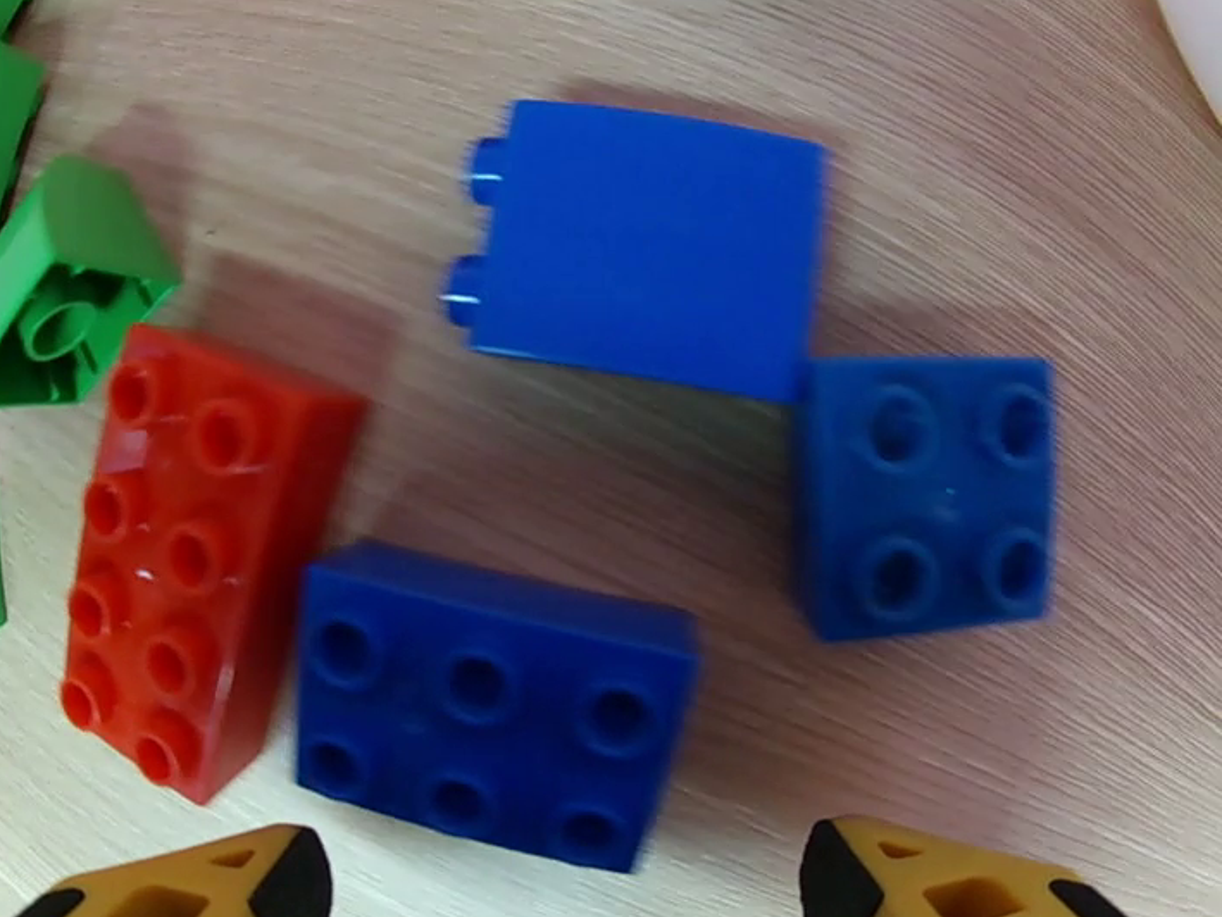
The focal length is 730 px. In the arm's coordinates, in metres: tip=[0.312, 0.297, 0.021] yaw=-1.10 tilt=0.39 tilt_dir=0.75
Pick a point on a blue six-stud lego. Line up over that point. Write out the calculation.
Blue six-stud lego: pixel (497, 705)
Spot straight below the gripper: (580, 819)
Gap right in the picture: about -0.008 m
Gap up in the picture: about 0.026 m
Picture right, in the arm's axes = (cos(yaw), sin(yaw)) = (cos(-1.10), sin(-1.10)) = (0.454, -0.891)
Picture up, in the arm's axes = (-sin(yaw), cos(yaw)) = (0.891, 0.454)
Move = gap right * picture right + gap up * picture up = -0.008 * (0.454, -0.891) + 0.026 * (0.891, 0.454) = (0.020, 0.019) m
New position = tip + move = (0.312, 0.297) + (0.020, 0.019) = (0.332, 0.316) m
Distance to move = sqrt(0.020^2 + 0.019^2) = 0.028 m
Already lined up (within 0.02 m)? 0.028 >= 0.02, so no
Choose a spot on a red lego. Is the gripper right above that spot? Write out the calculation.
Red lego: pixel (197, 559)
Spot straight below the gripper: (580, 819)
Gap right in the picture: about -0.047 m
Gap up in the picture: about 0.042 m
Picture right, in the arm's axes = (cos(yaw), sin(yaw)) = (cos(-1.10), sin(-1.10)) = (0.454, -0.891)
Picture up, in the arm's axes = (-sin(yaw), cos(yaw)) = (0.891, 0.454)
Move = gap right * picture right + gap up * picture up = -0.047 * (0.454, -0.891) + 0.042 * (0.891, 0.454) = (0.016, 0.061) m
New position = tip + move = (0.312, 0.297) + (0.016, 0.061) = (0.328, 0.358) m
Distance to move = sqrt(0.016^2 + 0.061^2) = 0.063 m
Lined up (within 0.02 m)? 0.063 >= 0.02, so no
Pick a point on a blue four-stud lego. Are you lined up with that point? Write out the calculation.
Blue four-stud lego: pixel (924, 495)
Spot straight below the gripper: (580, 819)
Gap right in the picture: about 0.040 m
Gap up in the picture: about 0.050 m
Picture right, in the arm's axes = (cos(yaw), sin(yaw)) = (cos(-1.10), sin(-1.10)) = (0.454, -0.891)
Picture up, in the arm's axes = (-sin(yaw), cos(yaw)) = (0.891, 0.454)
Move = gap right * picture right + gap up * picture up = 0.040 * (0.454, -0.891) + 0.050 * (0.891, 0.454) = (0.063, -0.013) m
New position = tip + move = (0.312, 0.297) + (0.063, -0.013) = (0.375, 0.284) m
Distance to move = sqrt(0.063^2 + (-0.013)^2) = 0.064 m
Lined up (within 0.02 m)? 0.064 >= 0.02, so no
